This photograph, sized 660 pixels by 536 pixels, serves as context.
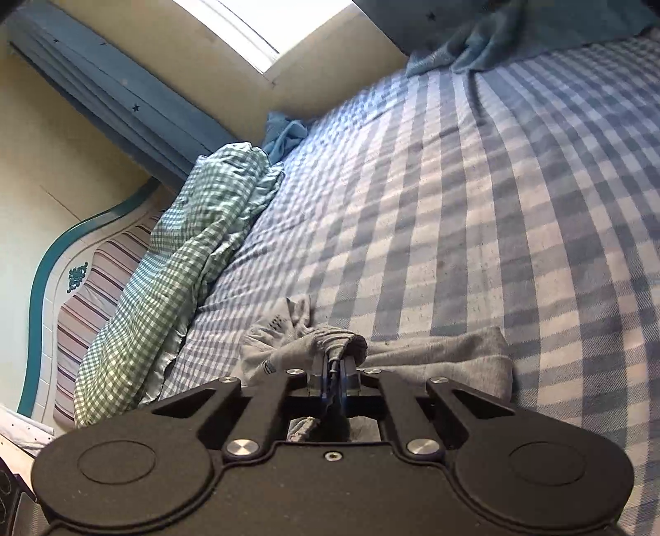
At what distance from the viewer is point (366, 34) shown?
2.416 ft

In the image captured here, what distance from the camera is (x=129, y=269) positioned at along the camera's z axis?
120.5 cm

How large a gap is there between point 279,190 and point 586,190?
0.724 metres

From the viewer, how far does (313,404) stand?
3.73 inches

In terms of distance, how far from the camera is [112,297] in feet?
3.663

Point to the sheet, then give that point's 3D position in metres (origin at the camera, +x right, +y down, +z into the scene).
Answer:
(474,206), at (0.145, -0.082, 0.290)

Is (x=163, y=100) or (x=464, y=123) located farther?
(x=163, y=100)

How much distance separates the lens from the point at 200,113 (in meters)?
1.110

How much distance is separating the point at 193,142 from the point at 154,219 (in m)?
0.471

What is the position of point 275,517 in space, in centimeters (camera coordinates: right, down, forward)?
(-0.9, 3.7, 3.8)

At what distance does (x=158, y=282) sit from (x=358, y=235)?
566mm

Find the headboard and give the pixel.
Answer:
(45, 263)

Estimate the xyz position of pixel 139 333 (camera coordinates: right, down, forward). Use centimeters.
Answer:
(-46.0, 11.4, 61.8)

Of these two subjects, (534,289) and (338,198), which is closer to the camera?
(534,289)

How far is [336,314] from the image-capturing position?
34.2 cm

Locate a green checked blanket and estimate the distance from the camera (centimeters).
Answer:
(173, 263), 69.1 centimeters

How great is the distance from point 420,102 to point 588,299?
0.543 metres

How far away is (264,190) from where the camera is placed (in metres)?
0.812

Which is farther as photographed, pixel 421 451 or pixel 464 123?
pixel 464 123

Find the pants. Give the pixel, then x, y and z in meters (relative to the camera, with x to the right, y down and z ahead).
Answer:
(453, 354), at (0.083, 0.048, 0.199)

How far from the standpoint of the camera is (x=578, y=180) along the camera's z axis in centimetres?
20.8
